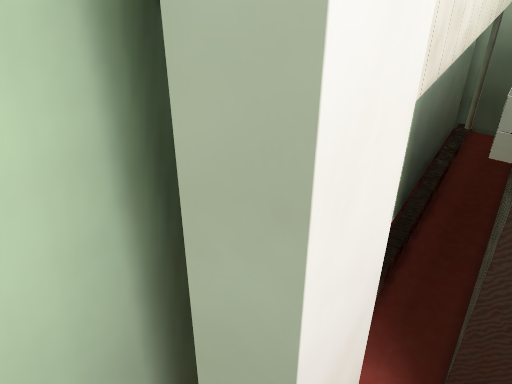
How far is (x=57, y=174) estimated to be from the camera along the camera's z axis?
486 mm

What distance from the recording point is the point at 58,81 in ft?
1.493

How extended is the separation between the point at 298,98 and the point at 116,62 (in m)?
0.265

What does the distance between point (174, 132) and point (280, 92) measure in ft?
0.449

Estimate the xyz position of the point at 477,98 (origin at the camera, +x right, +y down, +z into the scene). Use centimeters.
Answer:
(143.1, -60.4, 284.6)

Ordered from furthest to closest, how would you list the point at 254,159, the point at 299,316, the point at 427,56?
the point at 427,56
the point at 299,316
the point at 254,159

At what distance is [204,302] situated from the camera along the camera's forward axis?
1.809ft

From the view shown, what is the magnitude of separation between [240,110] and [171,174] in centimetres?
29.4

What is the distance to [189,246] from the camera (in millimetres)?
516

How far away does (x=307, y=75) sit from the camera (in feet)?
1.100

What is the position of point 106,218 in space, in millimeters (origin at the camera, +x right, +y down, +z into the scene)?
(-193, 34, 568)

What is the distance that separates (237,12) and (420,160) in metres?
2.360

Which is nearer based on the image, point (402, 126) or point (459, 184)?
point (402, 126)

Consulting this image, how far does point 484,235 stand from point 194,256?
81.90 inches

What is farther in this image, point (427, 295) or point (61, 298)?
point (427, 295)

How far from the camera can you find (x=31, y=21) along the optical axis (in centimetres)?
41.4

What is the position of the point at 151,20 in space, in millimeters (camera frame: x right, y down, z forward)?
(-127, -209, 537)

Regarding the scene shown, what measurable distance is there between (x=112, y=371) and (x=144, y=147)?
0.349 metres

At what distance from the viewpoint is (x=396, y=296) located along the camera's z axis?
1.839 metres

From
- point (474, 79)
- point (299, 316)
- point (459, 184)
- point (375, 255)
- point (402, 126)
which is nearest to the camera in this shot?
point (299, 316)

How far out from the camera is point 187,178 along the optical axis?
465 mm

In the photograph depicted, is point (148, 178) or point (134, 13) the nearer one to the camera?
point (134, 13)

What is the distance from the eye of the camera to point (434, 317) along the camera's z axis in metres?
1.742
